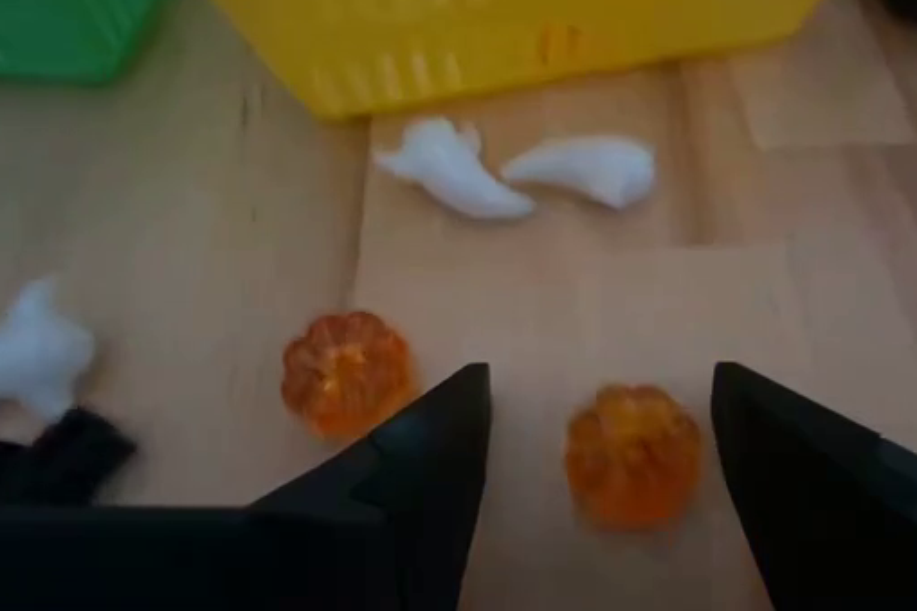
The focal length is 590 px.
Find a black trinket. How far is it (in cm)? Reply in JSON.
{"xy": [44, 458], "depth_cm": 9.7}
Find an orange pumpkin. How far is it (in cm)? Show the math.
Pixel: (629, 453)
Opposite edges: (629, 531), (638, 385)
Span in the image = sqrt((638 - 629)**2 + (531 - 385)**2) = 146 px
Physical span ~ 2.5 cm
Distance = focal length * physical span / span in the image = 590 * 2.5 / 146 = 10.1 cm
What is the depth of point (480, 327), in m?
0.119
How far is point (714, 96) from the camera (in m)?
0.148
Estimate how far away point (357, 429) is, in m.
0.105
